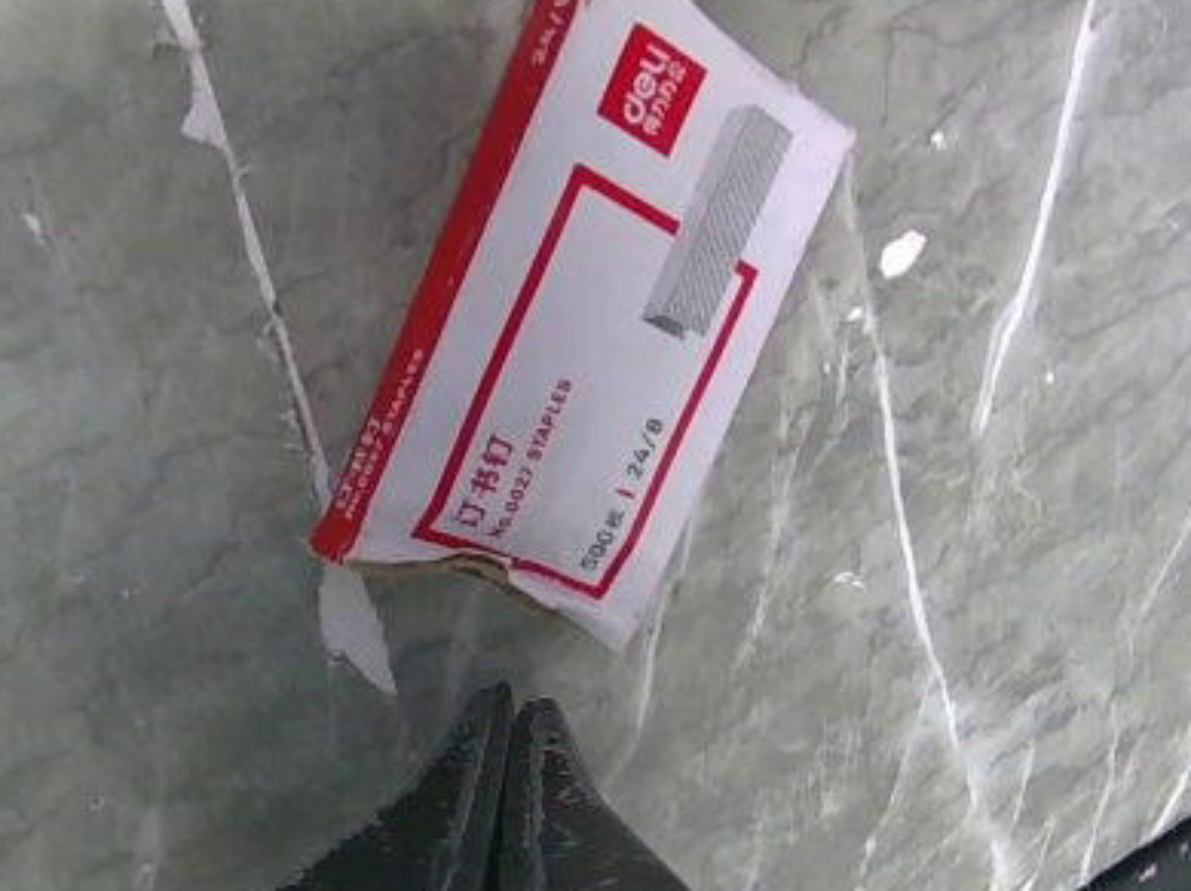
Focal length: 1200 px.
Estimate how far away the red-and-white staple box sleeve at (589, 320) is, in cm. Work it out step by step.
True span: about 6.2 cm
Edges: (488, 565), (712, 24)
Span in the image = sqrt((712 - 488)^2 + (565 - 24)^2) = 586 px
Depth = focal length * true span / span in the image = 1200 * 6.2 / 586 = 12.7 cm
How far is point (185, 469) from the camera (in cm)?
12.5
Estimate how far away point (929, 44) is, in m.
0.15
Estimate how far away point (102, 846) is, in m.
0.13
